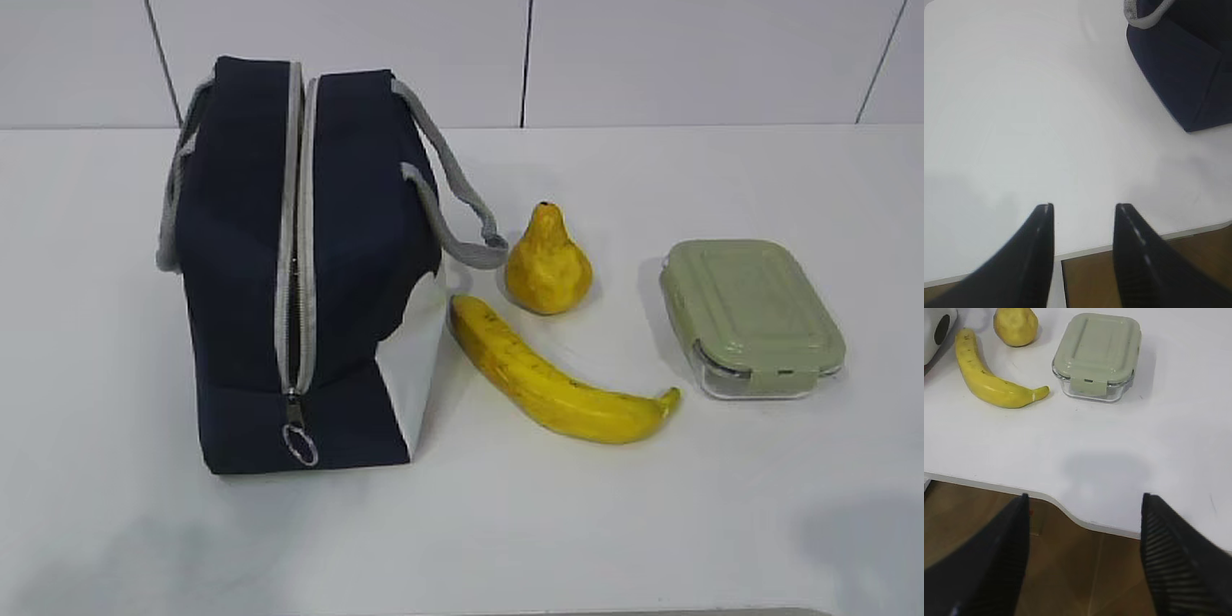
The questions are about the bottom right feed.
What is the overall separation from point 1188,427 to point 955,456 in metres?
0.299

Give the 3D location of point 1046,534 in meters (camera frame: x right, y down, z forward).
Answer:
(-0.120, 0.276, 1.211)

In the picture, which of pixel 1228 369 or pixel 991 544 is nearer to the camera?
pixel 991 544

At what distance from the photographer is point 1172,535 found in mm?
88

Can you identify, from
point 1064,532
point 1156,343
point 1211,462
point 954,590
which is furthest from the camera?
point 1064,532

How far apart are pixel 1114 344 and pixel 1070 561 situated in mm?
905

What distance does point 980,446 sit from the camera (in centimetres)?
40.1

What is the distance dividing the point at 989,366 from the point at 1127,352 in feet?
0.709

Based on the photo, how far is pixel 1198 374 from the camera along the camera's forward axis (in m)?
0.466

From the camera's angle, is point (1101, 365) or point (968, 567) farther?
point (1101, 365)

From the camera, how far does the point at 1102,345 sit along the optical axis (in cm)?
41.4

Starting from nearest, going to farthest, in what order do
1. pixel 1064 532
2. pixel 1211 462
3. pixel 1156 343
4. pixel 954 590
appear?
1. pixel 954 590
2. pixel 1211 462
3. pixel 1156 343
4. pixel 1064 532

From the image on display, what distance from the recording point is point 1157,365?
0.482m

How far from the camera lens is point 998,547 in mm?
85

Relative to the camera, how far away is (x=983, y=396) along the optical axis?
0.423 metres

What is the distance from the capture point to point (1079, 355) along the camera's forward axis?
0.403 metres

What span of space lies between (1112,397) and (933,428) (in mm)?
240

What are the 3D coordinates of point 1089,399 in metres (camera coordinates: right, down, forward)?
(0.017, -0.089, 0.443)

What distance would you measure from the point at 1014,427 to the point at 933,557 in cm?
95.9

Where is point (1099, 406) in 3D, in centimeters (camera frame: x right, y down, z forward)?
(3.0, -7.8, 43.6)

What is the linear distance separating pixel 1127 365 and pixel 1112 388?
0.035m

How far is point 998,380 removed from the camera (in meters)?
0.415

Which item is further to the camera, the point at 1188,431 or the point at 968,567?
the point at 1188,431
